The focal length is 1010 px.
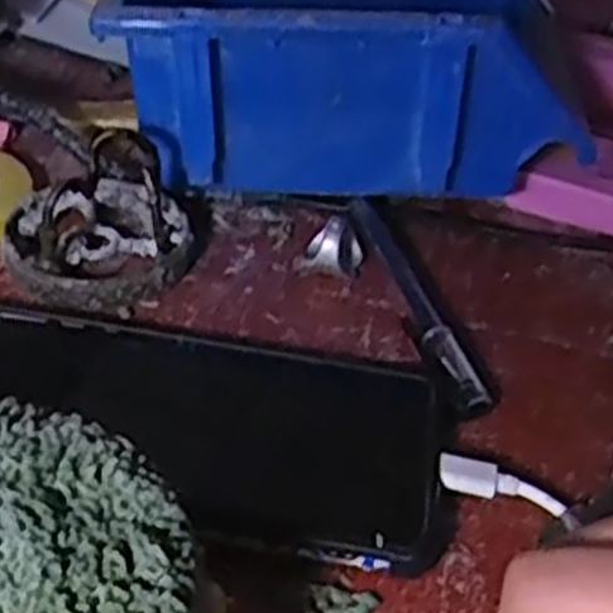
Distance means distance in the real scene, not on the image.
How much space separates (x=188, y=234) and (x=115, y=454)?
0.159 metres

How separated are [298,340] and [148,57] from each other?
0.112m

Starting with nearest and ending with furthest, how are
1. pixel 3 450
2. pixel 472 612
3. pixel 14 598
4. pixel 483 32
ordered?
pixel 14 598, pixel 3 450, pixel 472 612, pixel 483 32

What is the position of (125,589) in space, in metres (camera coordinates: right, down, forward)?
(-0.036, 0.056, 0.197)

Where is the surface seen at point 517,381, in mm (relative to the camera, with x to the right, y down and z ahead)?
(72, 26, 347)

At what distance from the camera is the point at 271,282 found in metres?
0.374

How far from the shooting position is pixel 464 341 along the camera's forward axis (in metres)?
0.352

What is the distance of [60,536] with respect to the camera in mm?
205

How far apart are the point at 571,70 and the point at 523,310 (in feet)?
0.397

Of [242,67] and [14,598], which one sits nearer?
[14,598]

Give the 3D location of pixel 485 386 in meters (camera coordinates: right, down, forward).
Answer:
(0.059, 0.026, 0.333)

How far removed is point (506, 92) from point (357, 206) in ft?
0.246

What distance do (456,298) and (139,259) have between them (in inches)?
4.70

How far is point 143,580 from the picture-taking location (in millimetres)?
201

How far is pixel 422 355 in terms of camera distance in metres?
0.345

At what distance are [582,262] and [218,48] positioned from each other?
16.5cm

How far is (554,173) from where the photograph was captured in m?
0.412

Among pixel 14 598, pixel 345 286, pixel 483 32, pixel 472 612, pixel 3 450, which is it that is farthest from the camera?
pixel 345 286

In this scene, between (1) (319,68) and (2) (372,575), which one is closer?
(2) (372,575)

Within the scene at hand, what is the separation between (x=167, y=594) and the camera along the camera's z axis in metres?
0.200

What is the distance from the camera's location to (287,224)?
0.397m

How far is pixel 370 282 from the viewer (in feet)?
1.237
